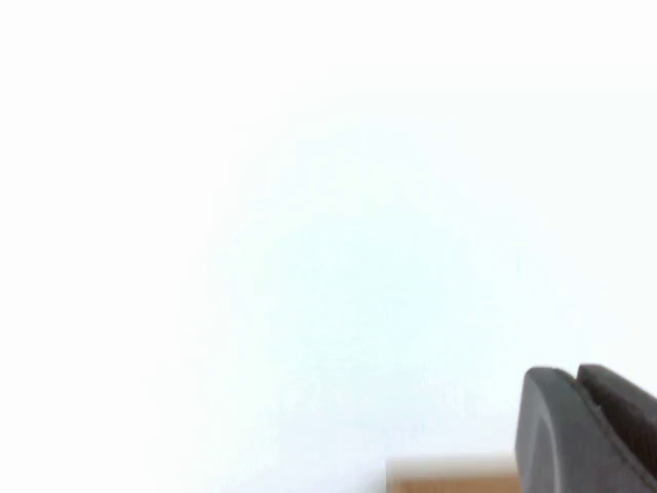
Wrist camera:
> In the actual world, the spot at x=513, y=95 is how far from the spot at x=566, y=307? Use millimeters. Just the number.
213
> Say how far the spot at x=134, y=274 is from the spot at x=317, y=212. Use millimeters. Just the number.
185
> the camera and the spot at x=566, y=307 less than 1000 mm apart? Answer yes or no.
Yes
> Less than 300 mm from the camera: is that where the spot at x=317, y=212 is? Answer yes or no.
No
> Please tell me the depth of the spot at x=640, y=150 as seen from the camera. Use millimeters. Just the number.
596
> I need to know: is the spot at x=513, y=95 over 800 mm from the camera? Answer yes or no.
No
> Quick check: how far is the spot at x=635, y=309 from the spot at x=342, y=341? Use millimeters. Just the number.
292
